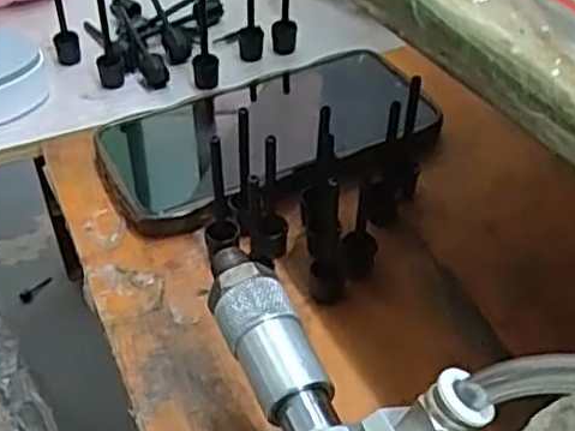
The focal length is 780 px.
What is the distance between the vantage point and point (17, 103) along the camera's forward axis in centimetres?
41.9

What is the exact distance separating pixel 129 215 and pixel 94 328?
87.4 cm

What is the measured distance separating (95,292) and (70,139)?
109 millimetres

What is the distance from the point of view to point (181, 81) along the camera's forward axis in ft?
1.471

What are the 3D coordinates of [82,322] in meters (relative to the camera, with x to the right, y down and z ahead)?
(-0.321, 0.167, 1.198)

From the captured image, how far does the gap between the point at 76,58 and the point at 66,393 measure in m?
0.788

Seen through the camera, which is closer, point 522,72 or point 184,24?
point 522,72

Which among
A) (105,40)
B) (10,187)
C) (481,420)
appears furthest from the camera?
(10,187)

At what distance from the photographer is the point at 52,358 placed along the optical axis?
1160mm

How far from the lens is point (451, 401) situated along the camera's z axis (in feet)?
0.571

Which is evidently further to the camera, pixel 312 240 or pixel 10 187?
pixel 10 187

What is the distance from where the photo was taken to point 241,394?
0.299 meters

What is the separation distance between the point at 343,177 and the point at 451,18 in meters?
0.139

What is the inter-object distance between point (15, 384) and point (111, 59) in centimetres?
29.6

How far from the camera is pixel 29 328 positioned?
120.5cm

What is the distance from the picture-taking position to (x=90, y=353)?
3.818ft

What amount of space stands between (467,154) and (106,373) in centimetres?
86.6

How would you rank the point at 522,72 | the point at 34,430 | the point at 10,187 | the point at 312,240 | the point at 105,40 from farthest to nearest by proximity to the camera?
the point at 10,187
the point at 34,430
the point at 105,40
the point at 312,240
the point at 522,72

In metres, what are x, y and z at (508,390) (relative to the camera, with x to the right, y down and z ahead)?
(0.047, 0.038, 0.170)

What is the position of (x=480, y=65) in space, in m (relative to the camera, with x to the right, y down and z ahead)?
(0.052, -0.040, 0.218)

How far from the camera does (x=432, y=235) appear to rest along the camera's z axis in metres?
0.358

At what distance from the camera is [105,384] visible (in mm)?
1129

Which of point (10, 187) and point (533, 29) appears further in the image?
point (10, 187)
